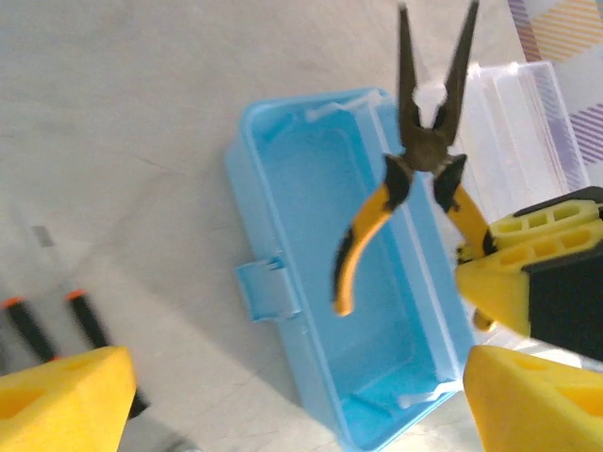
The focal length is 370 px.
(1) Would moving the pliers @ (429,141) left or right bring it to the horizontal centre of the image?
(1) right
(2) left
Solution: 2
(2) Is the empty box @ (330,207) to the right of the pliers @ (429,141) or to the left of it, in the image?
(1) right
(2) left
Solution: 2
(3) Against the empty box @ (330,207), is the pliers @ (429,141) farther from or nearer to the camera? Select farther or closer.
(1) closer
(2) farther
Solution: 1
